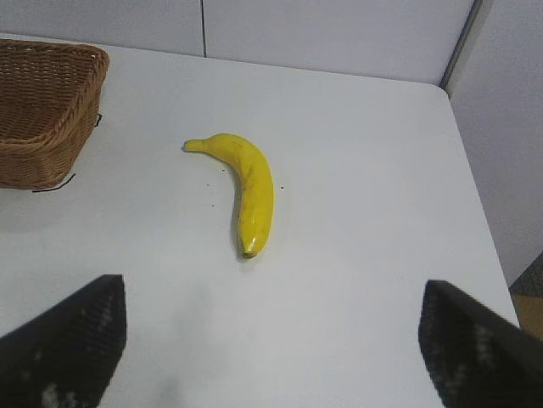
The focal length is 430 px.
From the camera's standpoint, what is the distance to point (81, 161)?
0.517m

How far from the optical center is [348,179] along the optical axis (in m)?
0.526

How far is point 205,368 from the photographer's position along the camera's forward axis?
1.173 ft

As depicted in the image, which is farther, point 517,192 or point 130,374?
point 517,192

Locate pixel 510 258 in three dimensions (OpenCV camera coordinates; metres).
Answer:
(0.501, 0.136, 0.933)

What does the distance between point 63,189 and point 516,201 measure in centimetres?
74.5

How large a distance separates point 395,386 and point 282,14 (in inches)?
19.93

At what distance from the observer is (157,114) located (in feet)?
1.927

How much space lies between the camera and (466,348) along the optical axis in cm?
9.3

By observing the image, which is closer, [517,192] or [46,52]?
[46,52]

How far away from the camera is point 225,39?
671mm

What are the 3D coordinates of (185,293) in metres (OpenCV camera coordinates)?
(-0.082, 0.092, 0.405)

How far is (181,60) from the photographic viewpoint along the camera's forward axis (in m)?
0.684

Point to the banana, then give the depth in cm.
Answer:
(249,189), 46.0 cm

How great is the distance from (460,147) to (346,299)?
298 millimetres

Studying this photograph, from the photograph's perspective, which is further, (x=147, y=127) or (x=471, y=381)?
(x=147, y=127)

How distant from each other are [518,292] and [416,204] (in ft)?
3.650

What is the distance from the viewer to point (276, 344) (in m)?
0.376
